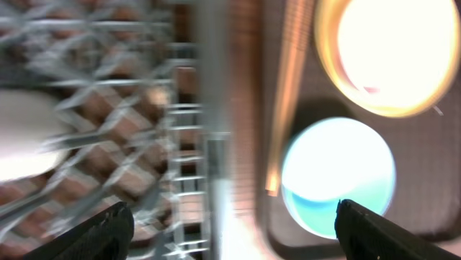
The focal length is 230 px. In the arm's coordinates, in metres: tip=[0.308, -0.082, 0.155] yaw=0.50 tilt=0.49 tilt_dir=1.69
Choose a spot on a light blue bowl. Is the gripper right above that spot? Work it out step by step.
Light blue bowl: pixel (338, 167)
Spot straight below the gripper: (203, 162)
Gap right in the image: about 0.163 m
Gap up in the image: about -0.010 m
Image right, in the arm's axes = (cos(yaw), sin(yaw)) = (cos(0.50), sin(0.50)) = (0.878, 0.479)
Image up, in the arm's axes = (-sin(yaw), cos(yaw)) = (-0.479, 0.878)
Move = gap right * image right + gap up * image up = 0.163 * (0.878, 0.479) + (-0.010) * (-0.479, 0.878) = (0.148, 0.069) m
New position = tip + move = (0.308, -0.082) + (0.148, 0.069) = (0.456, -0.013) m
Length of the move = sqrt(0.148^2 + 0.069^2) = 0.163 m
Lined up (within 0.02 m)? 0.163 >= 0.02, so no
